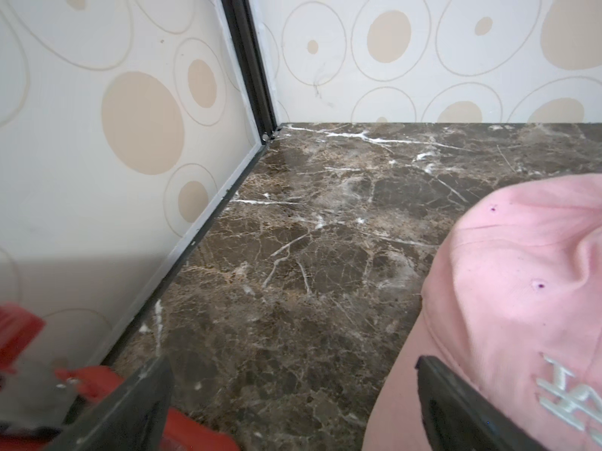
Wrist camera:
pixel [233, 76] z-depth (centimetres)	41.6
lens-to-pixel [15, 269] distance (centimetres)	19.8
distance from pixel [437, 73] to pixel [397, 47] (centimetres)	6.7
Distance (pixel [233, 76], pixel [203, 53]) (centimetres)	6.9
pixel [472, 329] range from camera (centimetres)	13.7
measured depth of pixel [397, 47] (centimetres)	36.2
